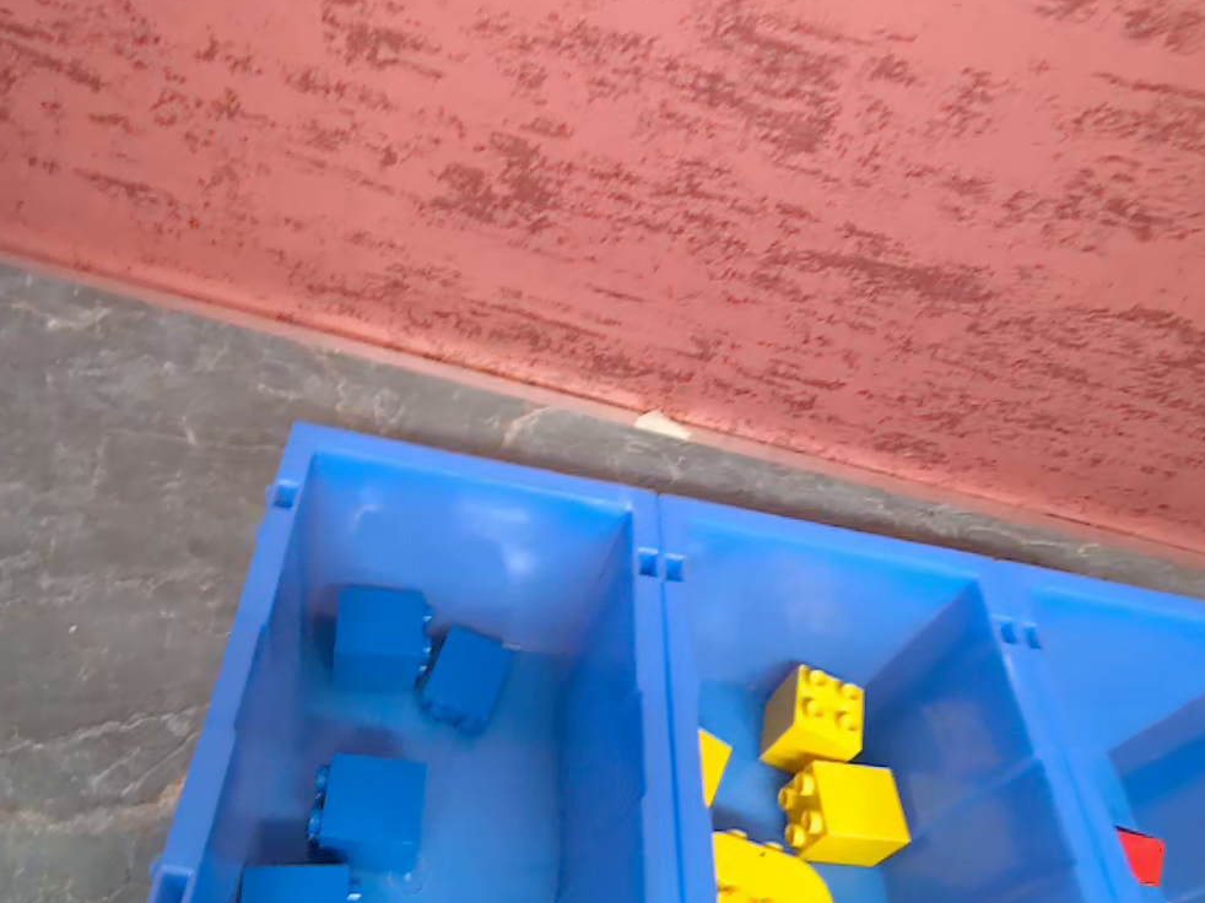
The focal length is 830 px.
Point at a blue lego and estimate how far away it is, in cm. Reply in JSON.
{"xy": [373, 791], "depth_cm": 33.0}
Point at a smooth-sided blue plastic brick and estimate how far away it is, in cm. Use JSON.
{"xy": [471, 664], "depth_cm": 38.9}
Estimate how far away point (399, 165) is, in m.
0.464
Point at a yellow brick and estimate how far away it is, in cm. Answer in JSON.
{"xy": [815, 704], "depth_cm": 37.6}
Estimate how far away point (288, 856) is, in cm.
33.9
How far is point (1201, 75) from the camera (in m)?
0.373
